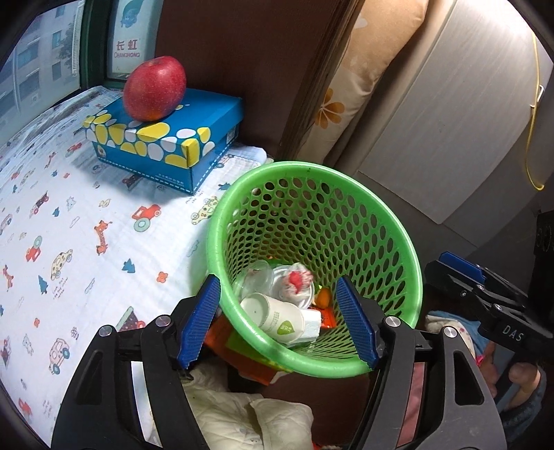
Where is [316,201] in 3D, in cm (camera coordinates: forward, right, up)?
(33.9, 6.1, 3.5)

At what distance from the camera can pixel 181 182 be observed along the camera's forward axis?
0.255 m

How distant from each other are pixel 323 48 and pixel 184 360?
1.148 feet

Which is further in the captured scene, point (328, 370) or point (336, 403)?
point (336, 403)

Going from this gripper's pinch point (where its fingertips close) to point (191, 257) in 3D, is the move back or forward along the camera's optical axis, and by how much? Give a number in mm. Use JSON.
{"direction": "forward", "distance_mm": 87}

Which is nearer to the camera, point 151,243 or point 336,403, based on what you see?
point 151,243

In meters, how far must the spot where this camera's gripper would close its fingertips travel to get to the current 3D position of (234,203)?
0.123

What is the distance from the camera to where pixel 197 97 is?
0.273m

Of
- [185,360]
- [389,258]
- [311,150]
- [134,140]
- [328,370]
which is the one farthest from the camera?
[311,150]

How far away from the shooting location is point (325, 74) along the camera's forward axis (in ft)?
0.968

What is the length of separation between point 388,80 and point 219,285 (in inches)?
28.30

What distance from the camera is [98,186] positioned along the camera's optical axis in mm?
237

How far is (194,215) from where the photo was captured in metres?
0.253

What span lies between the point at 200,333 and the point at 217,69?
0.360 m

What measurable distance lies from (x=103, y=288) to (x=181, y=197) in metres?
0.157

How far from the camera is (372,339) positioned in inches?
2.69

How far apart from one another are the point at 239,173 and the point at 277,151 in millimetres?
95

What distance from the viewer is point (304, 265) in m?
0.444

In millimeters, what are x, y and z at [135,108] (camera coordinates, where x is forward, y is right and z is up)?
(183, -170, 137)

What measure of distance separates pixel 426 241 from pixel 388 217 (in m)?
0.540

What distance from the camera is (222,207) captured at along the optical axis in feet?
0.684

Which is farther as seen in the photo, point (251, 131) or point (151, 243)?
point (251, 131)

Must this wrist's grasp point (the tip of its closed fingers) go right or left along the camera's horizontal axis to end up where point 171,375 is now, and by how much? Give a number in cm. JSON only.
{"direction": "left", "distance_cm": 3.3}

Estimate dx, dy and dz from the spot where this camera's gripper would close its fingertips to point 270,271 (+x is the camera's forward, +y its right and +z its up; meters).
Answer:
(0.230, -0.013, -0.047)

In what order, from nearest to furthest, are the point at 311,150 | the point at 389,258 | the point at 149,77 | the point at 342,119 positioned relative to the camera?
the point at 149,77, the point at 389,258, the point at 342,119, the point at 311,150

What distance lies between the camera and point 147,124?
0.696 feet

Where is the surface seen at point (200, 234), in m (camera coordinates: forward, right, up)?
(0.237, -0.091, -0.012)
